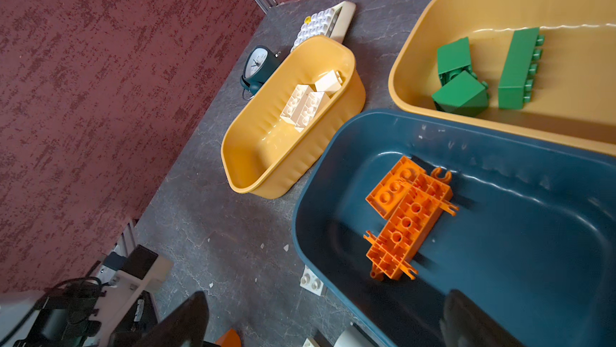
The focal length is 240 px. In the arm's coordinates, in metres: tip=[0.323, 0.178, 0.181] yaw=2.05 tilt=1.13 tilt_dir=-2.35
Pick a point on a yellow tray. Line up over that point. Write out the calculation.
Yellow tray: at (269, 153)
Going straight down, the gripper lands at: (423, 325)
Offset right in the picture: about -0.213 m
Offset up in the picture: about 0.252 m
Picture right, in the arm's axes = (cos(yaw), sin(yaw)) = (cos(2.05), sin(2.05)) = (-0.461, 0.887)
Picture up, in the arm's axes = (-sin(yaw), cos(yaw)) = (-0.887, -0.461)
Move = offset right * picture right + offset up * picture up = -0.213 * (-0.461, 0.887) + 0.252 * (-0.887, -0.461) = (-0.125, -0.305) m
Target = tip + move = (0.323, 0.178) + (-0.125, -0.305) = (0.198, -0.127) m
Length of the move = sqrt((-0.125)^2 + (-0.305)^2) = 0.330 m
Lined up to begin with (within 0.02 m)? 0.330 >= 0.02, so no
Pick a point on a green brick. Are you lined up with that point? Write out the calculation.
Green brick: at (520, 70)
Going straight down, the gripper lands at: (423, 325)
Offset right in the picture: about 0.133 m
Offset up in the picture: about 0.181 m
Picture right, in the arm's axes = (cos(yaw), sin(yaw)) = (cos(2.05), sin(2.05)) = (-0.461, 0.887)
Picture up, in the arm's axes = (-sin(yaw), cos(yaw)) = (-0.887, -0.461)
Move = offset right * picture right + offset up * picture up = 0.133 * (-0.461, 0.887) + 0.181 * (-0.887, -0.461) = (-0.222, 0.035) m
Target = tip + move = (0.323, 0.178) + (-0.222, 0.035) = (0.101, 0.213) m
Length of the move = sqrt((-0.222)^2 + 0.035^2) = 0.225 m
Lined up (within 0.02 m)? 0.225 >= 0.02, so no
